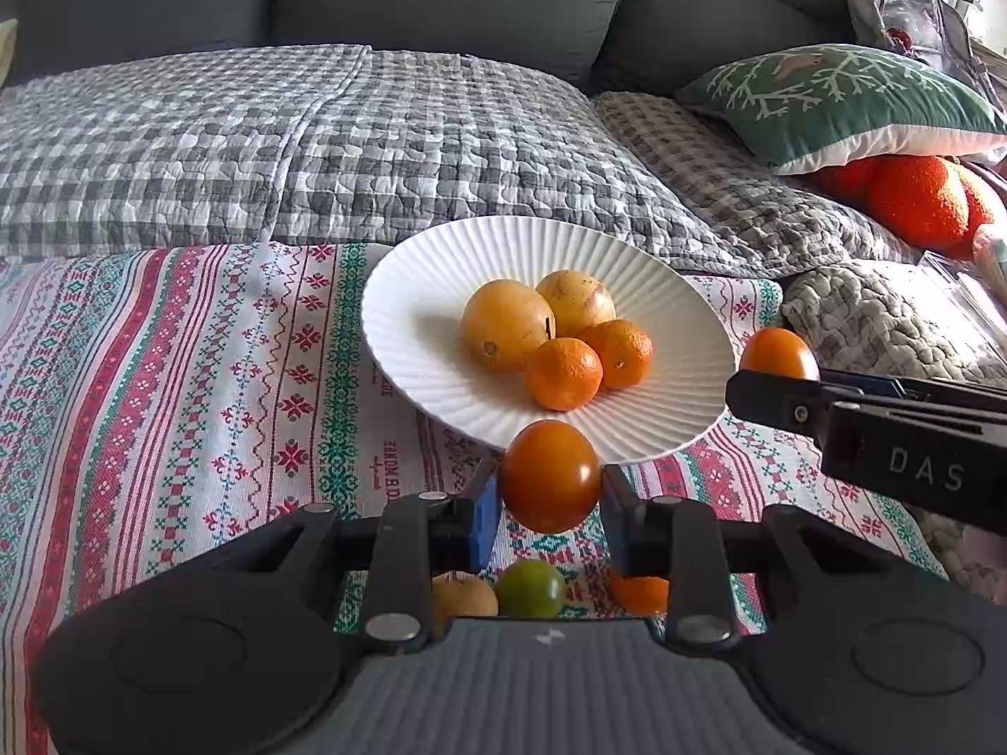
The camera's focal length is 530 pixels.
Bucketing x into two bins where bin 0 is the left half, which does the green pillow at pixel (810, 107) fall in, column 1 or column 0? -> column 1
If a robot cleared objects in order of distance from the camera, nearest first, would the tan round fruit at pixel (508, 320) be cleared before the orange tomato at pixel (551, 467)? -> no
